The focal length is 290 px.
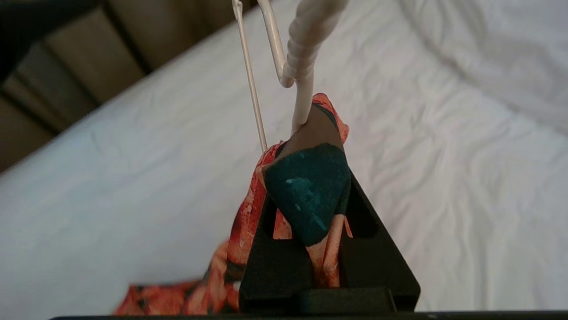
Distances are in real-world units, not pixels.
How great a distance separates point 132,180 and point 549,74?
34.11 inches

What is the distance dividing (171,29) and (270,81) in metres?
0.869

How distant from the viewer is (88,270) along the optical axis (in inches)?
19.17

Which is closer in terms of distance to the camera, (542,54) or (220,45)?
(542,54)

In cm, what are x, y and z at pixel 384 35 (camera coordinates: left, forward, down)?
(-26.8, 78.1, -34.2)

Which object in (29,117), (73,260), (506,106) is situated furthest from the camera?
(29,117)

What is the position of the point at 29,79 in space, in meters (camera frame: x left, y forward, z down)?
(0.990, 1.094, -0.312)

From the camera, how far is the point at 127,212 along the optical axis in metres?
0.538

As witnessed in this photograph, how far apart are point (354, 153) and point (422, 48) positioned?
1.269 feet

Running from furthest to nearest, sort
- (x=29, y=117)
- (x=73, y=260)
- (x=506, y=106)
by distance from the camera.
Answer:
(x=29, y=117) → (x=506, y=106) → (x=73, y=260)

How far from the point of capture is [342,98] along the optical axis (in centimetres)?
68.1

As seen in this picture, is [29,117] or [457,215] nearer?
[457,215]

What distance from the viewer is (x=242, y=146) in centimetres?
61.3

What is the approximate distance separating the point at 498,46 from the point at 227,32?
0.651 meters

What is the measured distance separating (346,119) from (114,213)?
1.679ft

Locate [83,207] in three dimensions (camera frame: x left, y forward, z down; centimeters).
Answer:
(38.7, 54.1, 8.9)

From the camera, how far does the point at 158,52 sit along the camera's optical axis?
134.5cm

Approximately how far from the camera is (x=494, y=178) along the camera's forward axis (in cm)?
56.0

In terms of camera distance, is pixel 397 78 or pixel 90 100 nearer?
pixel 397 78

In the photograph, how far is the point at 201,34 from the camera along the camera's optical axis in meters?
1.376

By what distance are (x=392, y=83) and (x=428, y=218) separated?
34.1 centimetres

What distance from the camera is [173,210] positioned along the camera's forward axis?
21.35 inches

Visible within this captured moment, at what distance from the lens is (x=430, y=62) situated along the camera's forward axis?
728 millimetres
